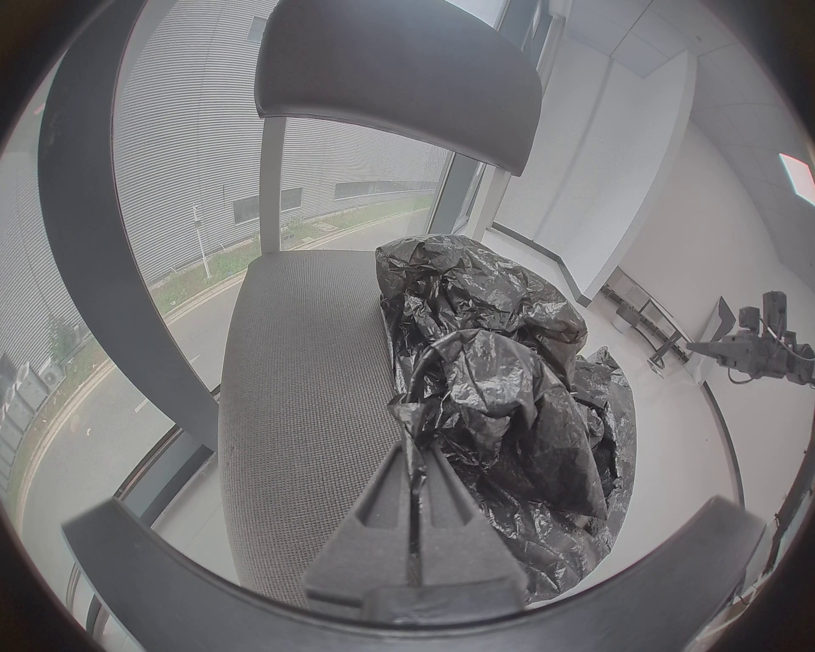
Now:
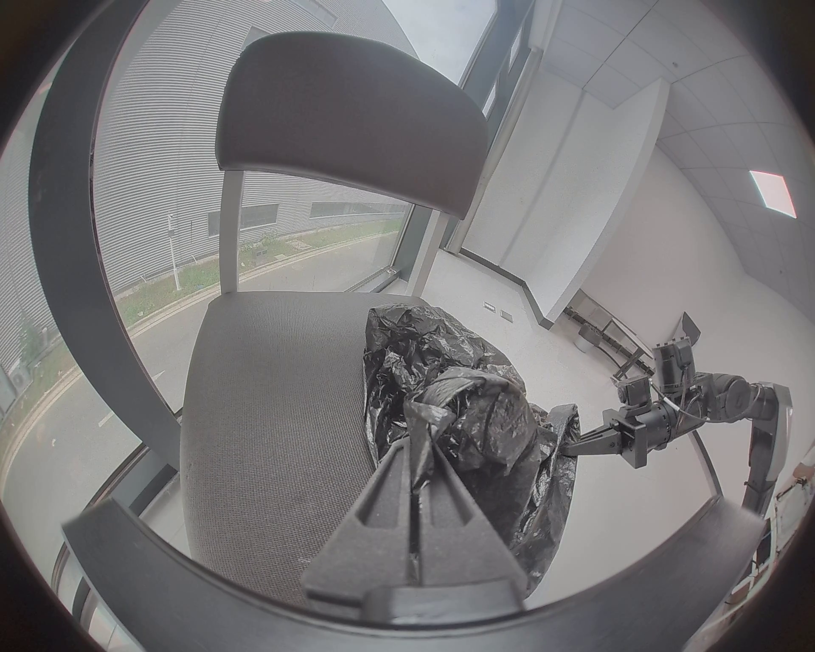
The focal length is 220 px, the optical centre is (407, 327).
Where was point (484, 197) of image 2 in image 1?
hidden
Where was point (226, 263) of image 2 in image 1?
[265, 221]
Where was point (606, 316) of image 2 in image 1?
[644, 296]
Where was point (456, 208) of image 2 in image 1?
[512, 161]
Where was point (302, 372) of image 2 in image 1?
[361, 330]
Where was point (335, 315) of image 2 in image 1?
hidden
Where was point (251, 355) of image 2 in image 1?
[299, 313]
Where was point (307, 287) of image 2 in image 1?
hidden
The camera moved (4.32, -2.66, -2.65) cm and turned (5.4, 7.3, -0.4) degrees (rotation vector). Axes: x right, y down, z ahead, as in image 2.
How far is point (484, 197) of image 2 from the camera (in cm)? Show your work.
Match in image 1: hidden, so can't triangulate
Depth ≈ 248.0 cm
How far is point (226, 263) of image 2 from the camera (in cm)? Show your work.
Match in image 1: (265, 221)
Lens distortion: too large to triangulate
Depth ≈ 24.5 cm
